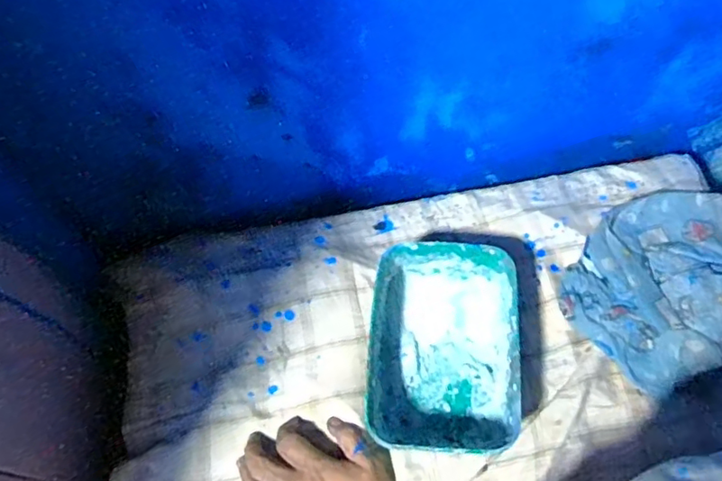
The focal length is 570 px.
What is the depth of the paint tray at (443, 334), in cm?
57.1
